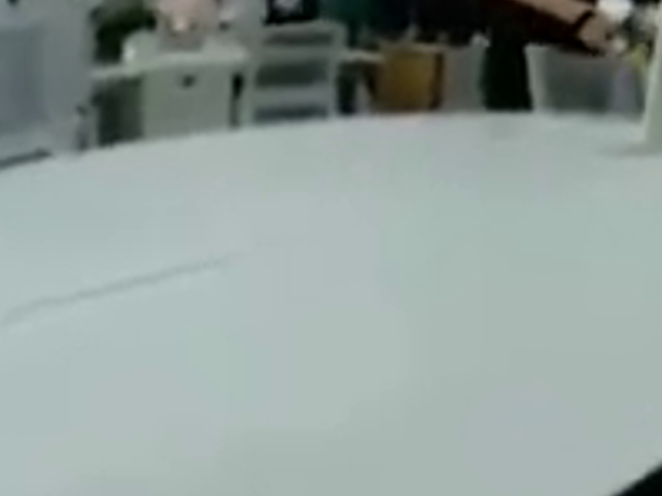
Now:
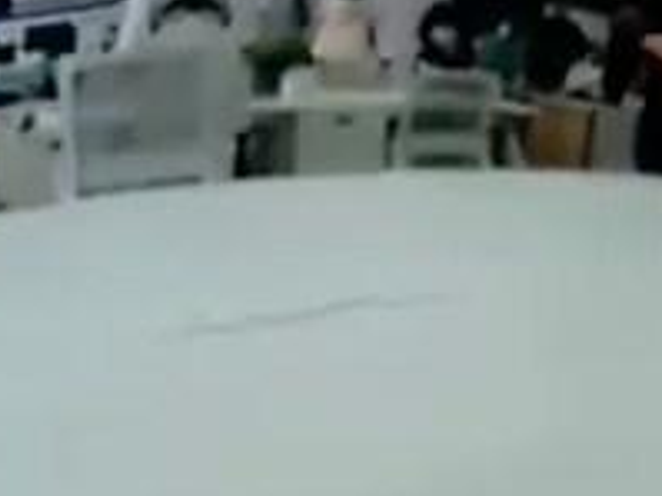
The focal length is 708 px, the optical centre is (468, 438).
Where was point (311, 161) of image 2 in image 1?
[156, 125]
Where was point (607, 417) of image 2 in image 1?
[475, 362]
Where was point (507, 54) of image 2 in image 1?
[351, 3]
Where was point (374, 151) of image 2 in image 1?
[220, 110]
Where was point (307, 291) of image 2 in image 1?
[158, 261]
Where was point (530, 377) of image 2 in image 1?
[393, 328]
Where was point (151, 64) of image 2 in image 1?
out of view
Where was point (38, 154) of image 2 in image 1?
out of view
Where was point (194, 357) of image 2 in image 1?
[49, 344]
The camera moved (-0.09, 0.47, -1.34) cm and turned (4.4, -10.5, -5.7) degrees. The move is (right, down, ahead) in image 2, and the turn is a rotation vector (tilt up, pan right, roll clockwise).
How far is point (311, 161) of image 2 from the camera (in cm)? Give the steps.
Match in image 1: (156, 125)
Lens distortion: too large to triangulate
Depth by eye ≈ 320.3 cm
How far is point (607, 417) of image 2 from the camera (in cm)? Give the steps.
Match in image 1: (475, 362)
Lens distortion: small
With the camera's turn undone = (475, 362) rotated by (-4.4, 10.5, 5.7) degrees = (611, 423)
Disparity in y = 423 − 417 = 6 px, too small to triangulate
Depth by eye ≈ 46.0 cm
